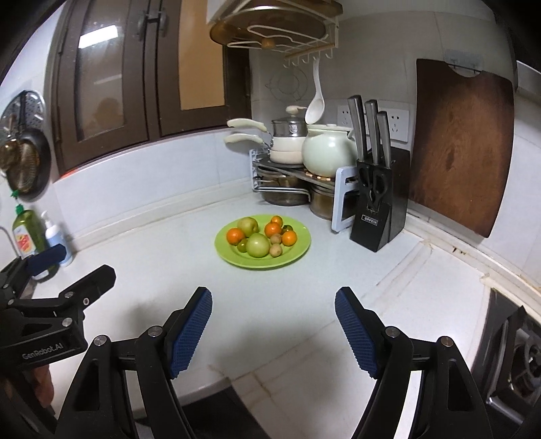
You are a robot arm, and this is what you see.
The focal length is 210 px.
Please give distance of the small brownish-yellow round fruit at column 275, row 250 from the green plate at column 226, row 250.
Approximately 10.7 cm.
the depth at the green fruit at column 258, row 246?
Approximately 41.7 cm.
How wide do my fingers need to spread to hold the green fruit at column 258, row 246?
Approximately 4.7 cm.
